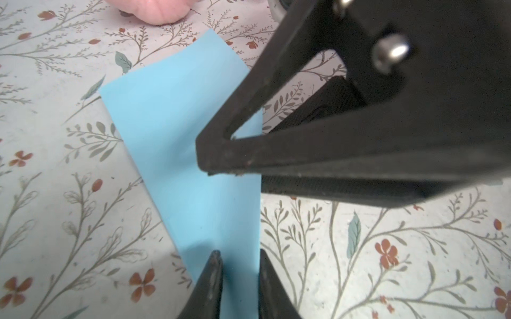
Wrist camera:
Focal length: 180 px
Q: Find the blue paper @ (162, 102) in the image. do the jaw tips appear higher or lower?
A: lower
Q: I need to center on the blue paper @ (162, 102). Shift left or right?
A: left
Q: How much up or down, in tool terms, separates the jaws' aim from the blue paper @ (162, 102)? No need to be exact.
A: 0.06 meters up
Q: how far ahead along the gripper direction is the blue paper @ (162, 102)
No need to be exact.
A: 0.09 meters
